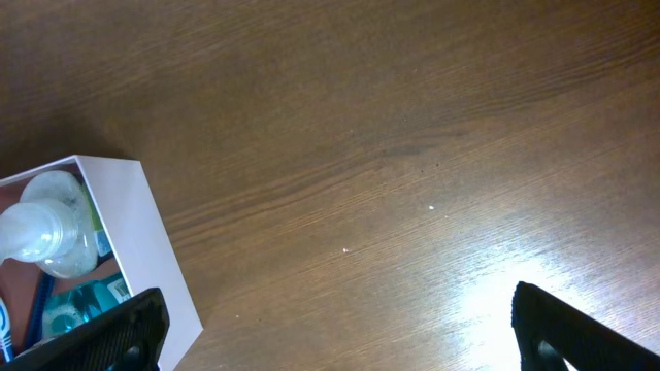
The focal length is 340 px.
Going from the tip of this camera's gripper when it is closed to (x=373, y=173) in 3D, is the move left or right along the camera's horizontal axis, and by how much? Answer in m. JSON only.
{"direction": "right", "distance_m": 0.050}

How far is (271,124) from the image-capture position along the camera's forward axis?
34.9 centimetres

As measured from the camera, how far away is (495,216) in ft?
1.18

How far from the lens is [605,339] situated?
6.3cm

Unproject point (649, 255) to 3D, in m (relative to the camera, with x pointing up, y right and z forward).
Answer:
(-0.078, 0.355, 0.365)

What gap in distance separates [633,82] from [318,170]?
0.36 metres

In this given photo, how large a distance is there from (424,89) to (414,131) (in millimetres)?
46

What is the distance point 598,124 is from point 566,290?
0.606 ft

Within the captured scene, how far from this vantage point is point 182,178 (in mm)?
347

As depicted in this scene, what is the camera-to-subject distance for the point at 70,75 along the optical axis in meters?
0.34

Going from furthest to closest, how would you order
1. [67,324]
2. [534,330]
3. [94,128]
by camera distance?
[94,128], [67,324], [534,330]

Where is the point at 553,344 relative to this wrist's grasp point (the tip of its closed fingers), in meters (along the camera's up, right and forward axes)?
(-0.002, 0.052, -0.018)

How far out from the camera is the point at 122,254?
0.863 ft

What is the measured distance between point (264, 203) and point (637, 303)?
0.42 meters

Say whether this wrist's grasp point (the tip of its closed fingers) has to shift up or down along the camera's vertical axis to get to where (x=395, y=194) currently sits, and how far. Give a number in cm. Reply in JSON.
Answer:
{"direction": "up", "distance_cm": 2.4}

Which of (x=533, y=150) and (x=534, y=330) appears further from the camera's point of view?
(x=533, y=150)

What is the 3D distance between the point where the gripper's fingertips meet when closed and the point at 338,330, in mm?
289

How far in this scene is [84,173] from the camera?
0.830ft

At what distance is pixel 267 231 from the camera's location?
352 millimetres

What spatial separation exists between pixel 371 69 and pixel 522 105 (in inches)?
6.58

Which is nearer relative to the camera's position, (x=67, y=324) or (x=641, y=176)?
(x=67, y=324)

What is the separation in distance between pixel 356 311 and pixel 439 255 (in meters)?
0.11

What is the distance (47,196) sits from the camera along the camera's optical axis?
0.791 feet

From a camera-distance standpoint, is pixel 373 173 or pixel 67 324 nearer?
pixel 67 324

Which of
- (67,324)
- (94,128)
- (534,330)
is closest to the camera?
(534,330)

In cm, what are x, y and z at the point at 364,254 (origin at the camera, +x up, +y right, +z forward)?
(-7.4, 4.0, 35.6)

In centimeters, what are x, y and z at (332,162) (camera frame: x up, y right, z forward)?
(2.3, 0.6, 35.2)
